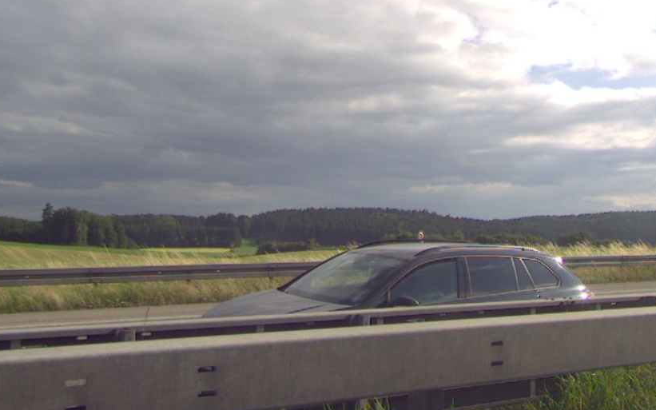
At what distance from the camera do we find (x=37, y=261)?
589 inches

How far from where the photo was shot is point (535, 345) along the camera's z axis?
814 cm

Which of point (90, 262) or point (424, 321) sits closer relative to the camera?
point (424, 321)

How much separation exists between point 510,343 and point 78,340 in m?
5.57

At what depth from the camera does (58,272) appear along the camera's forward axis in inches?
598

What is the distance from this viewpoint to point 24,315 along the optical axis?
12.3m

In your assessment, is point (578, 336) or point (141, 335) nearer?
point (578, 336)

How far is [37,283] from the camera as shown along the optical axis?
14.9m

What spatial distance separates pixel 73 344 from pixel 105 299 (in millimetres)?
5573

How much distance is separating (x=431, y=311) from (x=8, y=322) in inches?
331

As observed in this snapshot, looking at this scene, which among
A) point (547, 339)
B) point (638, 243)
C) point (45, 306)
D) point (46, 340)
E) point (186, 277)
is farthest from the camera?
point (638, 243)

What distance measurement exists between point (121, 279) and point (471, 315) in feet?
38.5

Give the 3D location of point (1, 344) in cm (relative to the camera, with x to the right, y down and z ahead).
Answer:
(-417, 170, 987)

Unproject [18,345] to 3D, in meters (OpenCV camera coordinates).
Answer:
(-3.81, 1.66, 9.54)

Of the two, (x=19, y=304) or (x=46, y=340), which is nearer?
(x=46, y=340)

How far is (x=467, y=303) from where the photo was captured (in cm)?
511

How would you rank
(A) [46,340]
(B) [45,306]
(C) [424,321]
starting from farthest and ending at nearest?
(B) [45,306]
(A) [46,340]
(C) [424,321]

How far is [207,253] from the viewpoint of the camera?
17564 mm

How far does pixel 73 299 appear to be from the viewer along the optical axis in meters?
15.0

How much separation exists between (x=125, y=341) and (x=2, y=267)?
575 centimetres

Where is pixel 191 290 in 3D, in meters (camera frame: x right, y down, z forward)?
(-2.87, 1.72, 16.34)

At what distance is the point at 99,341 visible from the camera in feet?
32.5

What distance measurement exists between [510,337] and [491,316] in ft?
8.93
